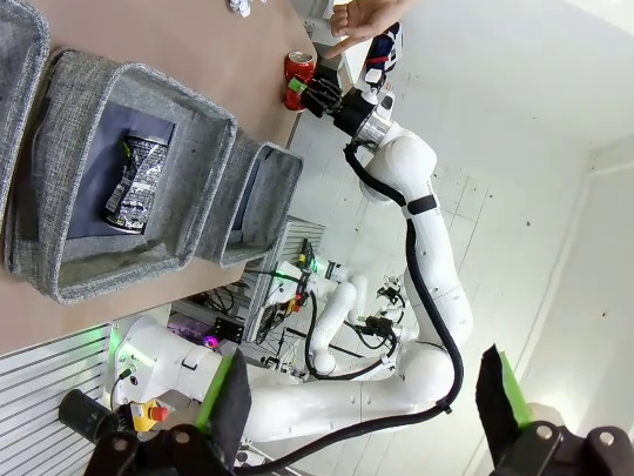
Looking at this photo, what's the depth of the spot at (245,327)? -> 1958 millimeters or so.
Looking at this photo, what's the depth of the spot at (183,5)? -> 460 millimeters or so.
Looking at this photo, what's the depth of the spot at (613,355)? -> 2069 millimeters or so.
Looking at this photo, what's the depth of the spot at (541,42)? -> 2024 millimeters or so.
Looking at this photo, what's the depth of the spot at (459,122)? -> 3515 millimeters or so.
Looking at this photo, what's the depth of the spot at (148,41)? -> 431 millimeters or so.
